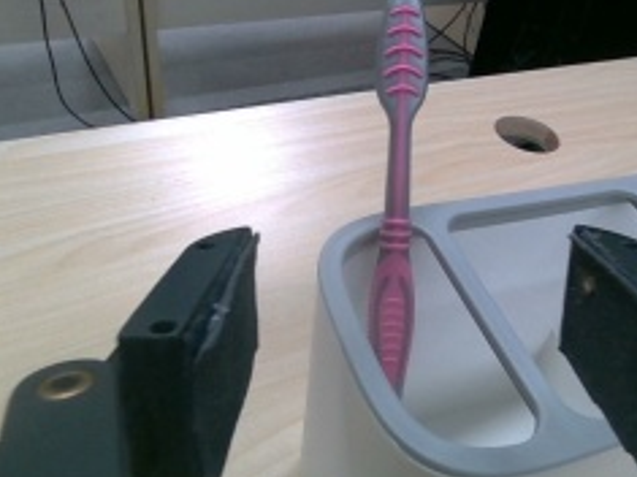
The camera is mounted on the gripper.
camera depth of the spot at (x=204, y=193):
33.7 centimeters
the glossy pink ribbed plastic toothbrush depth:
15.3 centimeters
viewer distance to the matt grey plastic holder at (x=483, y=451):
11.2 centimeters
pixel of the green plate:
not found
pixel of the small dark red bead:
can't see any small dark red bead
